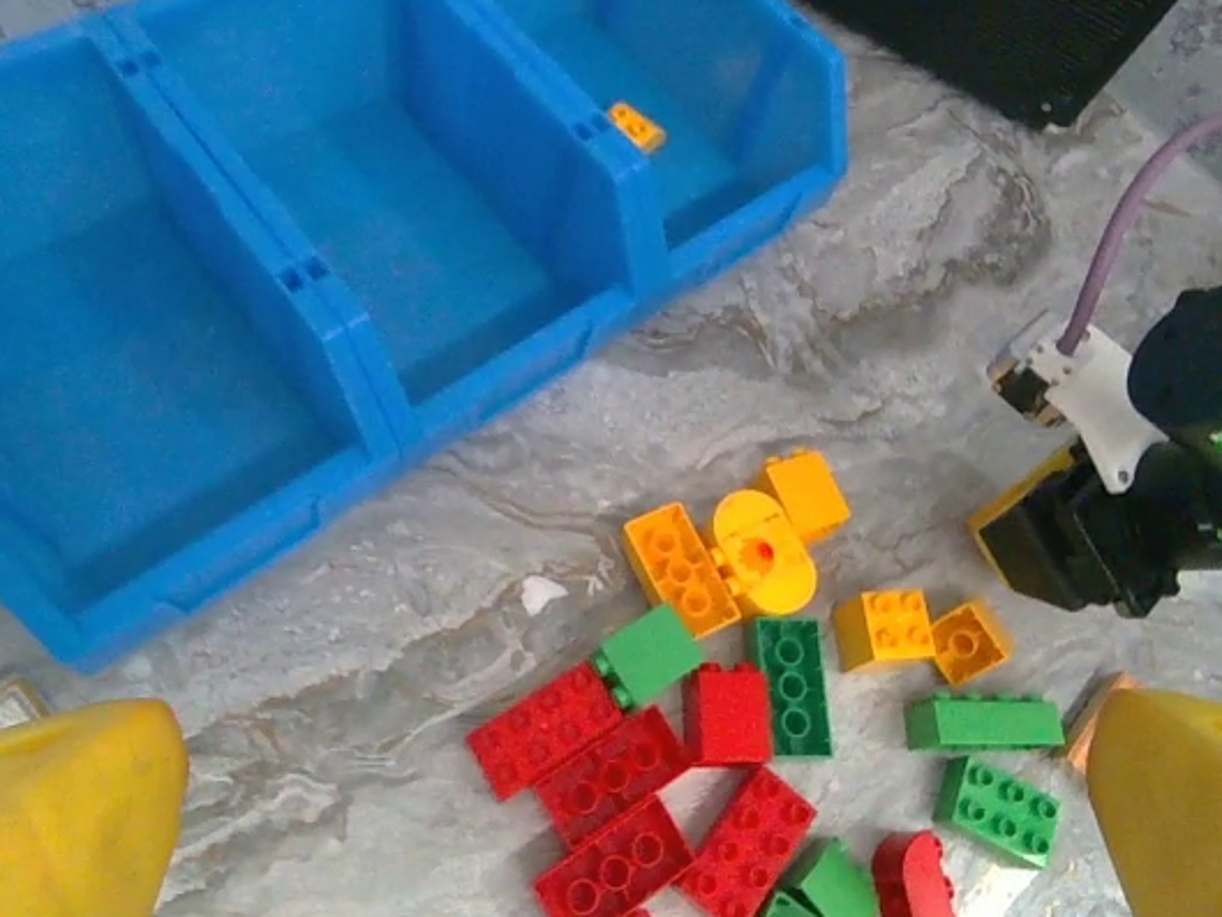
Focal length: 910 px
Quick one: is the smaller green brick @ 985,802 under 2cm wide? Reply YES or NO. NO
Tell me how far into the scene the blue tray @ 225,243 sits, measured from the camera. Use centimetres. 40.2cm
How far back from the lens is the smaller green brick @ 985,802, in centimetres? 41.5cm
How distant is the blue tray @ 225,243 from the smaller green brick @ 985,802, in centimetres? 42.9cm
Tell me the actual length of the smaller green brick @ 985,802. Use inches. 2.2in
